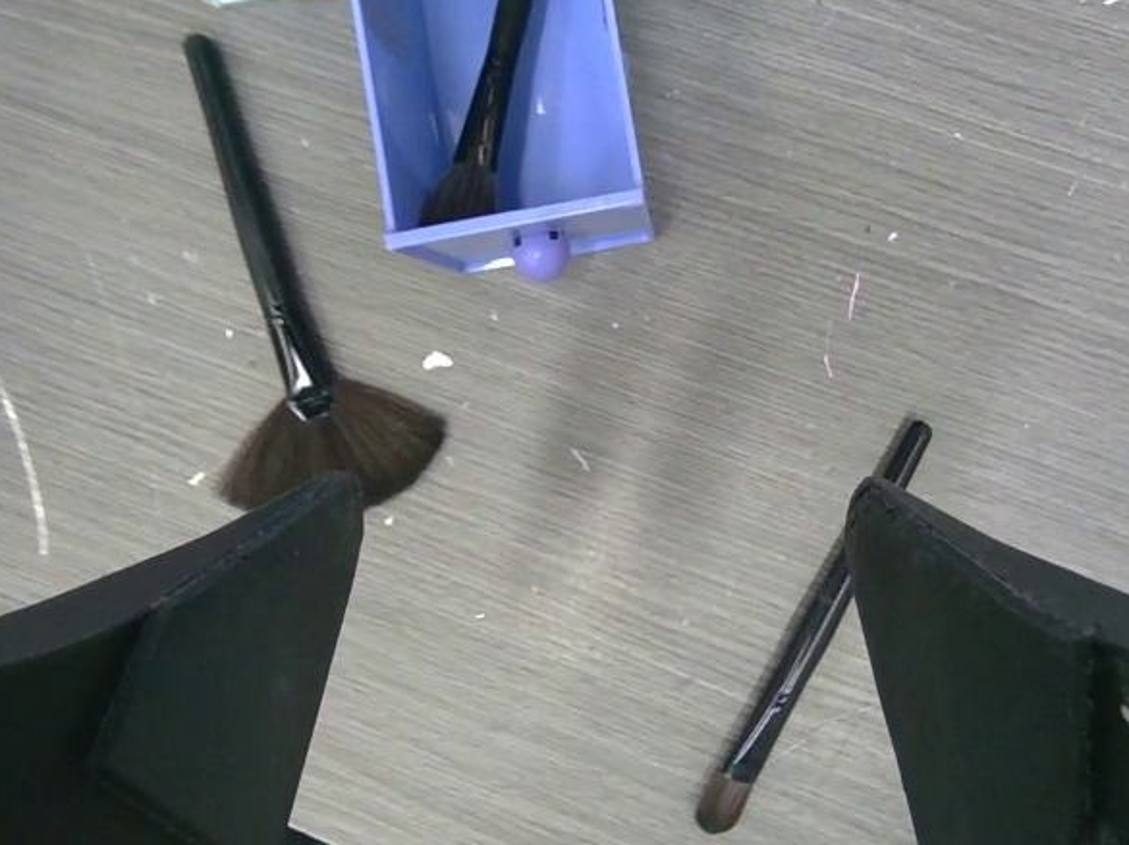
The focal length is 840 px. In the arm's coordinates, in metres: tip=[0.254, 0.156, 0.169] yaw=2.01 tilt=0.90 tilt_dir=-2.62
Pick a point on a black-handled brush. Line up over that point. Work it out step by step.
Black-handled brush: pixel (483, 120)
Where the gripper would land: (649, 452)
Gap right in the picture ≈ -0.052 m
Gap up in the picture ≈ 0.111 m
Picture right, in the arm's axes = (cos(yaw), sin(yaw)) = (cos(2.01), sin(2.01)) = (-0.425, 0.905)
Picture up, in the arm's axes = (-sin(yaw), cos(yaw)) = (-0.905, -0.425)
Move = gap right × picture right + gap up × picture up = -0.052 × (-0.425, 0.905) + 0.111 × (-0.905, -0.425) = (-0.078, -0.094) m
Goal = tip + move = (0.254, 0.156) + (-0.078, -0.094) = (0.176, 0.062) m
Length of the move = √((-0.078)² + (-0.094)²) = 0.122 m
Already lined up (within 0.02 m)? 0.122 ≥ 0.02, so no
